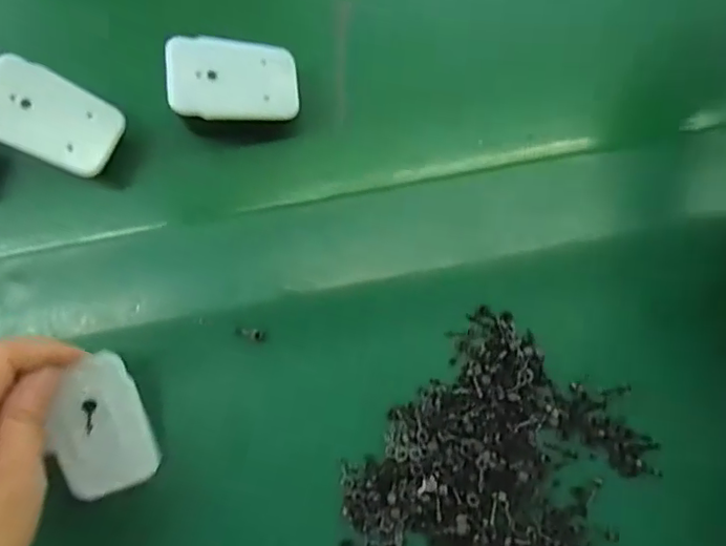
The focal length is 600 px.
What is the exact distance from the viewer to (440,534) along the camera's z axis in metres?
0.307

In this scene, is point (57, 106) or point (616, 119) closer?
point (57, 106)

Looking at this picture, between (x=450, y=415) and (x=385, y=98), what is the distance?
23.0 centimetres

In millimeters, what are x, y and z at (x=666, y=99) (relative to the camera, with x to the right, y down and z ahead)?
(217, -124, 425)

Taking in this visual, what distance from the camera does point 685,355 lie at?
0.348m

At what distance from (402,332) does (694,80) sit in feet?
0.884

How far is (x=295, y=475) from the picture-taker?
15.19 inches

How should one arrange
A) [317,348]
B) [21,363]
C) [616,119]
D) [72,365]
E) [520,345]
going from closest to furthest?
[21,363], [72,365], [520,345], [317,348], [616,119]

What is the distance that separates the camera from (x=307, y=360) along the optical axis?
395 millimetres

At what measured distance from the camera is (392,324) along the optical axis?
422 mm

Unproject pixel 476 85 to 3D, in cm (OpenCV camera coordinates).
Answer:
(8.5, -14.0, 44.5)

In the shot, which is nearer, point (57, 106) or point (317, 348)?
point (57, 106)

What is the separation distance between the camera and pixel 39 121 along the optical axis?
0.306 m

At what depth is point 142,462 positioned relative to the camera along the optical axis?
0.306 meters

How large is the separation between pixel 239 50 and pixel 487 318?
19.8 cm

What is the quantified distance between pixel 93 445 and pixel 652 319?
31.9cm

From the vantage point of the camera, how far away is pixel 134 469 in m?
0.305

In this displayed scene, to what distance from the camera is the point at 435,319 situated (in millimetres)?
430

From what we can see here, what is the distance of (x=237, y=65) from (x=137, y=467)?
21.7cm

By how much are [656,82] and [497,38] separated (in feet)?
0.384

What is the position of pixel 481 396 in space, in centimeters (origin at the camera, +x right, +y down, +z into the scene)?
(6.2, 6.4, 31.1)

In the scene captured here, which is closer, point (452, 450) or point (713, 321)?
point (452, 450)

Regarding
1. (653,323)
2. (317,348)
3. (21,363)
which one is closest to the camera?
(21,363)
